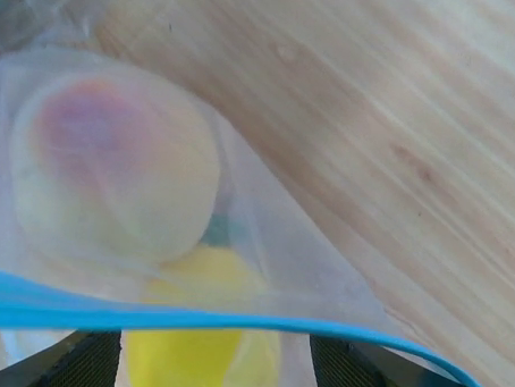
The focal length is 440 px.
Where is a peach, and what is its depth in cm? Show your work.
Pixel: (114, 156)
Edges: (11, 156), (219, 168)
Size in pixels = sqrt((219 - 11)**2 + (168 - 156)**2) = 208 px
Actual size ~ 9.9 cm
Depth = focal length * actual size / size in pixels = 440 * 9.9 / 208 = 20.9 cm
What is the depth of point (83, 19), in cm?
21.2
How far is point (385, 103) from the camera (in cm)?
20.4
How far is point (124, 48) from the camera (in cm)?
21.2
